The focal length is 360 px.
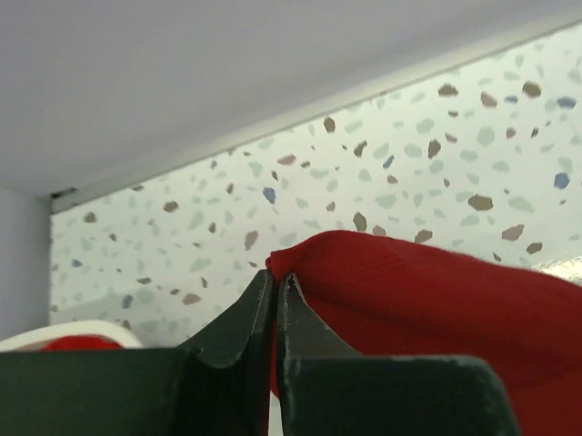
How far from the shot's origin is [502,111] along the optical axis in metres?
0.35

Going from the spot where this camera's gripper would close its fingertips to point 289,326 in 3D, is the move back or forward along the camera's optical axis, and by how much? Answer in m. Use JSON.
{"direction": "back", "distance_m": 0.061}

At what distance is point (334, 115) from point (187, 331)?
11.06 inches

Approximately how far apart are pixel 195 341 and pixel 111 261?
1.291 feet

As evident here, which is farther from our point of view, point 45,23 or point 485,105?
point 485,105

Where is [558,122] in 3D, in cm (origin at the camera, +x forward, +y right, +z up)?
(33.1, 24.7, 9.3)

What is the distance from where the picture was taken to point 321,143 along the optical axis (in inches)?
15.37

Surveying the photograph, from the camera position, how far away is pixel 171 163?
44.9 cm

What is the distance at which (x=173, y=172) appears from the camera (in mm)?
433

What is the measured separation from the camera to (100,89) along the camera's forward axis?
34.2 cm

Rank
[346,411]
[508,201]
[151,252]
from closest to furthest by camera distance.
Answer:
1. [346,411]
2. [508,201]
3. [151,252]

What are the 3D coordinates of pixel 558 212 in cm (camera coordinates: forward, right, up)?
(30.9, 23.1, 0.8)

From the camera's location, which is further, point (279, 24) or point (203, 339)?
point (279, 24)

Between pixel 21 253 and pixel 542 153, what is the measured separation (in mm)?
600

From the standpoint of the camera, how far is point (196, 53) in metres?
0.33

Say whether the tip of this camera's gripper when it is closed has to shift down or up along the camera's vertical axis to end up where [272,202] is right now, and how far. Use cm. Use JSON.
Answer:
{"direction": "up", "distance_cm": 4.5}

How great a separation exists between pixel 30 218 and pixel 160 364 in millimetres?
561

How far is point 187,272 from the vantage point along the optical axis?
1.269ft

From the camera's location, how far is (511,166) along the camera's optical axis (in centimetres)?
33.0

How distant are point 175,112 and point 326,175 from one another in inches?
7.19

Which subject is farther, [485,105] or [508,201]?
[485,105]

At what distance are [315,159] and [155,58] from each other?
0.18 metres

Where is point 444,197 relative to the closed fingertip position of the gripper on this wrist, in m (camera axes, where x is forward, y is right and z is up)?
(0.190, 0.149, 0.047)

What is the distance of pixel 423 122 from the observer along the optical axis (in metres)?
0.37

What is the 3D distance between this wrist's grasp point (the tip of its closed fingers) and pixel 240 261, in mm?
233

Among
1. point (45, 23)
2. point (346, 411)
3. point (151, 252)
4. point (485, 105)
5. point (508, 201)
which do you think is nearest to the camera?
point (346, 411)

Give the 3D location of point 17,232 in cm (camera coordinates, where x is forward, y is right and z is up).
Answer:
(45.0, -35.8, -1.4)
